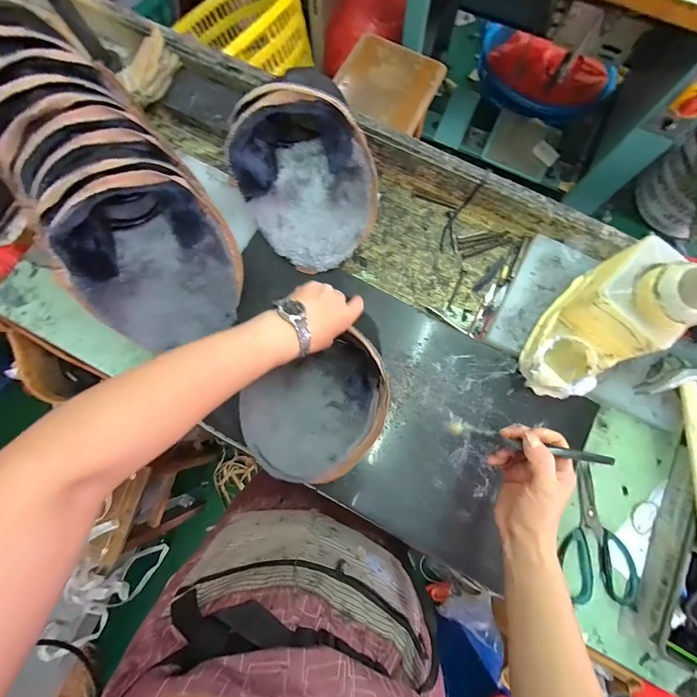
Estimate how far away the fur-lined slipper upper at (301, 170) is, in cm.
49.4
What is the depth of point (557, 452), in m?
0.325
